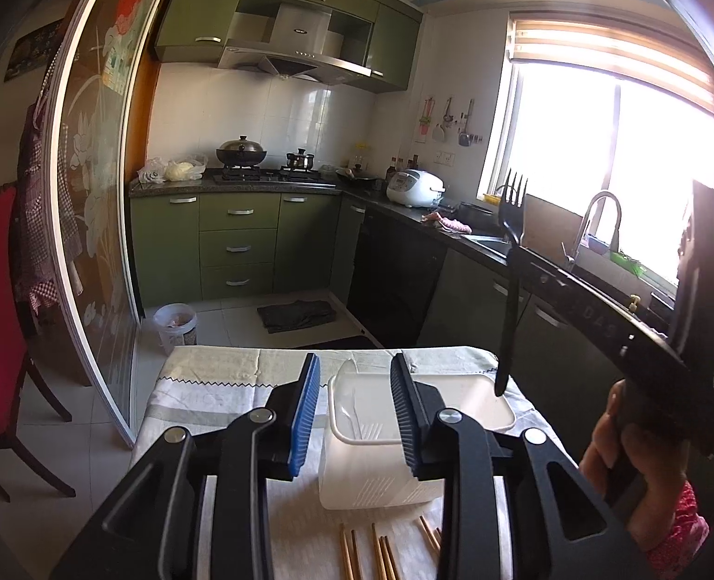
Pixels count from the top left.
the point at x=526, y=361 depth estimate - 0.842 m.
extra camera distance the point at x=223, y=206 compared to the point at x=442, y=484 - 1.180 m.
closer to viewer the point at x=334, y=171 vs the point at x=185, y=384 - The point at x=185, y=384.
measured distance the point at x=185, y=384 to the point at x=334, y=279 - 1.647 m.
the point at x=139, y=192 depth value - 1.091 m.
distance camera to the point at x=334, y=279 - 1.968 m.
